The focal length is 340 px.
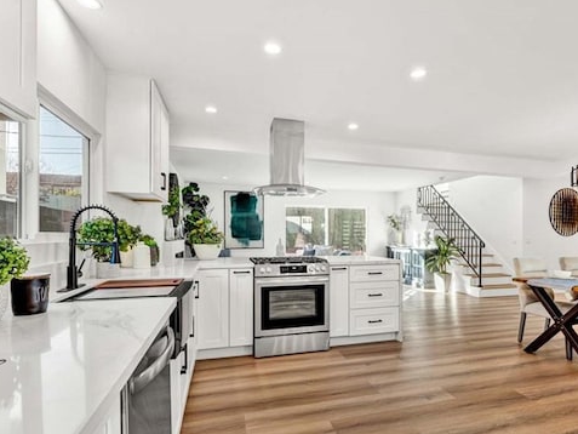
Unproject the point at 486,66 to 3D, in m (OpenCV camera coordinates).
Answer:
(1.57, -1.19, 2.61)

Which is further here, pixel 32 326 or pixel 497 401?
pixel 497 401

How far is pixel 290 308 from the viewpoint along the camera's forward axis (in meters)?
3.38

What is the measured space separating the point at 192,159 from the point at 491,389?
16.9ft

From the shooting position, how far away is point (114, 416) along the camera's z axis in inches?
39.3

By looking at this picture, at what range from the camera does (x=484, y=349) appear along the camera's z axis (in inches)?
129

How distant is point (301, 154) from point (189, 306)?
2441mm

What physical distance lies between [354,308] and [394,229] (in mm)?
6976

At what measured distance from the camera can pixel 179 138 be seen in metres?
4.57

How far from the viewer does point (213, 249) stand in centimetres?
378

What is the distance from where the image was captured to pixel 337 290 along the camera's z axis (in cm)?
354

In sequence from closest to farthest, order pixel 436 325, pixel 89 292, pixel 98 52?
pixel 89 292 < pixel 98 52 < pixel 436 325

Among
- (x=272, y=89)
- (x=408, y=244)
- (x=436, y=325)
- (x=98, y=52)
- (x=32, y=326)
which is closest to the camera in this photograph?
(x=32, y=326)

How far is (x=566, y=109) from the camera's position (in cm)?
340

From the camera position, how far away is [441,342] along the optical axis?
3539 mm

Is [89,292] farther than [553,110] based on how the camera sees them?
No

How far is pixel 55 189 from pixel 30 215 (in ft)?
1.41

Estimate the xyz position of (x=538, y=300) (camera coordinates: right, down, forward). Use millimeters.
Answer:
(2560, 850, 3253)

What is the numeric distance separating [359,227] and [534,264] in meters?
6.53

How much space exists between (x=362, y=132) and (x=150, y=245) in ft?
9.65

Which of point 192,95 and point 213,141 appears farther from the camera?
point 213,141

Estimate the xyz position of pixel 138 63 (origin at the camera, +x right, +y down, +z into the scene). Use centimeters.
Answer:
(-114, -118, 281)

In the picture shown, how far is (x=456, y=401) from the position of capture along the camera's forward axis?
2262 mm
